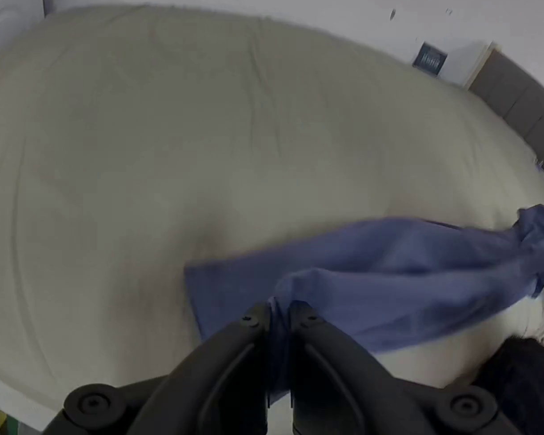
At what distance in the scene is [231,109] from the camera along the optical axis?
0.321 meters

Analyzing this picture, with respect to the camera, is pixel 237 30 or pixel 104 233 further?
pixel 237 30

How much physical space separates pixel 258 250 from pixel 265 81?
0.984 feet

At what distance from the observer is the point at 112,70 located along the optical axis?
32.0 cm

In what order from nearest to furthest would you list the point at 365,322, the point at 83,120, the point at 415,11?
the point at 365,322 < the point at 83,120 < the point at 415,11

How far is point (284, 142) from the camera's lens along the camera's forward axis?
306 mm

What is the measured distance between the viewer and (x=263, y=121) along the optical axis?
1.049ft

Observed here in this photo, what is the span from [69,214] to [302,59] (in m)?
0.503

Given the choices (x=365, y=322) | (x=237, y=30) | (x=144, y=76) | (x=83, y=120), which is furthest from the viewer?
(x=237, y=30)

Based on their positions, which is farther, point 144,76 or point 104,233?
point 144,76

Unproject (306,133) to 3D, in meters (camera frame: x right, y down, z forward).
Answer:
(0.046, -0.114, 0.327)

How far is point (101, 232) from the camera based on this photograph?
198 mm

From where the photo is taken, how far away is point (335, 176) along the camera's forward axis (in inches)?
11.60

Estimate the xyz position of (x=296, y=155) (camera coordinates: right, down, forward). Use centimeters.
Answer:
(3.0, -7.5, 30.0)

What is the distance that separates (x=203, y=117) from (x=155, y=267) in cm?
20.0

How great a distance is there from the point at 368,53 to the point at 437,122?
1.194 feet

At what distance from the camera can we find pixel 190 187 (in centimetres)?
24.4

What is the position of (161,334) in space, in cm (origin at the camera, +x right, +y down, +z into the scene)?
(-8.5, 9.1, 17.1)

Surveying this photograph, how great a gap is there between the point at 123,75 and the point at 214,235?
318 millimetres

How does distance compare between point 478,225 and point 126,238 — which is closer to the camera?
point 126,238

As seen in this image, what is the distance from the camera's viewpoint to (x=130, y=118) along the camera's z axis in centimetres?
27.4

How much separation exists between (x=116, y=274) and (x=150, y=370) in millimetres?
82

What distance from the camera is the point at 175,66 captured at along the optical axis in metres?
0.356
